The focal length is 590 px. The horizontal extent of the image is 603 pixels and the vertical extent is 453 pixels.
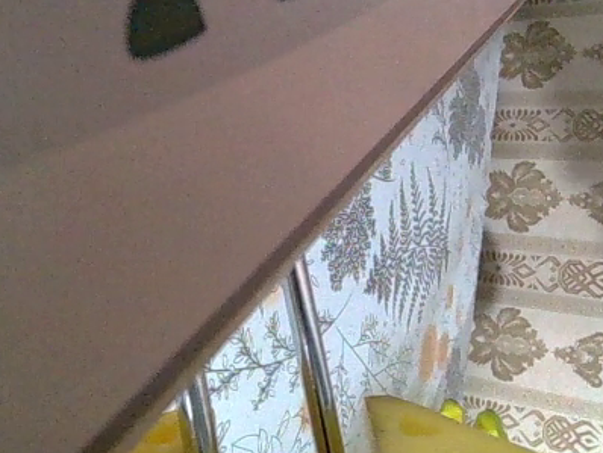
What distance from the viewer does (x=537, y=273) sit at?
560 millimetres

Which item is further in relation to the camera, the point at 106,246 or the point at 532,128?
the point at 532,128

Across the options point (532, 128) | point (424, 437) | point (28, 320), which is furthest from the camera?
point (532, 128)

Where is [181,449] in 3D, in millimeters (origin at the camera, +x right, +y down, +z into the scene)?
(-15, 28, 75)

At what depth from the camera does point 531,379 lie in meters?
0.552

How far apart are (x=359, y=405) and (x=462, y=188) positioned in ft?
0.706

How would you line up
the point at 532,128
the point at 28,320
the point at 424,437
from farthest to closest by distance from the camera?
1. the point at 532,128
2. the point at 424,437
3. the point at 28,320

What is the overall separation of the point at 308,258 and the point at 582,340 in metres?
0.398

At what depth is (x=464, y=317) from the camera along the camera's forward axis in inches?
19.60

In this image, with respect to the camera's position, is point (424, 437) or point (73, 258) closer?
point (73, 258)

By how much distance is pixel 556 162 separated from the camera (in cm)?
56.4

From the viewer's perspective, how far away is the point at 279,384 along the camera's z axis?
0.223 meters

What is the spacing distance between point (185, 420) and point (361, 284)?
21.6cm

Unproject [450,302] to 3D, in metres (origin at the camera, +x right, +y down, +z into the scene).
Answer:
(0.112, 0.057, 0.450)

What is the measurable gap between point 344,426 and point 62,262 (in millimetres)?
259

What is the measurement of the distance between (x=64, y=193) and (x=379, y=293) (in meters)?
0.274

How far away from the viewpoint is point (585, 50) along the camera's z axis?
56.5 centimetres

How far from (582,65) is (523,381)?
0.989 feet

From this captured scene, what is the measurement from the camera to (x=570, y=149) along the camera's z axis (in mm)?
560

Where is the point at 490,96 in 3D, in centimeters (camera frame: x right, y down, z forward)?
(16.3, -11.3, 51.6)

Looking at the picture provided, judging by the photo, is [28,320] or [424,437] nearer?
[28,320]

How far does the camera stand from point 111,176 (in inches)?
2.02

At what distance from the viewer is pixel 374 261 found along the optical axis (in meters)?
0.302
